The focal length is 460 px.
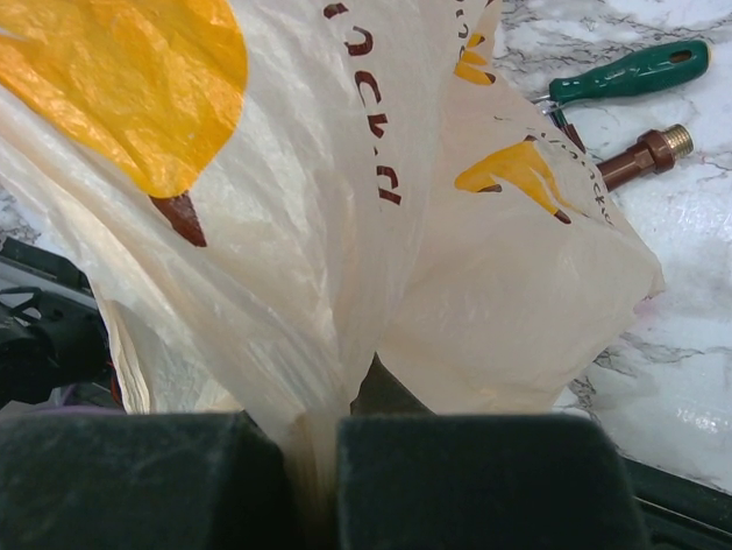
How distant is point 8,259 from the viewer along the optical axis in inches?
20.65

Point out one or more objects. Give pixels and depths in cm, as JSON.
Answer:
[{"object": "green-handled screwdriver", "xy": [626, 71], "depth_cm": 27.6}]

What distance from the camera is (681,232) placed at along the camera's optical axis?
287mm

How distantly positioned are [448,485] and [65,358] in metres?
0.469

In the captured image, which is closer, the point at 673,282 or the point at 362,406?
the point at 362,406

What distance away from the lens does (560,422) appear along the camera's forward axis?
0.111 feet

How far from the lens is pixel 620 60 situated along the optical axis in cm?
28.0

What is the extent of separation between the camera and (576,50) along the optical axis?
0.306 metres

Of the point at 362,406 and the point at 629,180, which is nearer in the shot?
the point at 362,406

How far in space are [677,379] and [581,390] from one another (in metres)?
0.058

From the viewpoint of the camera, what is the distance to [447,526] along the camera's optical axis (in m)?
0.029

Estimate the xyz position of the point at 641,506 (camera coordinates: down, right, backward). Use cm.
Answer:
(15.4, 18.4, -30.0)

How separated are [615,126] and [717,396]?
184mm

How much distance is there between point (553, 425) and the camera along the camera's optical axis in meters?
0.034

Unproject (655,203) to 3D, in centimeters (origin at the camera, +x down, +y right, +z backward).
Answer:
(-4.6, 18.7, -29.2)

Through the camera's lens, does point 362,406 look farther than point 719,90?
No

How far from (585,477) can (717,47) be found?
0.354 metres

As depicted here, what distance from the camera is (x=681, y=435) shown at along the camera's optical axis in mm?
289
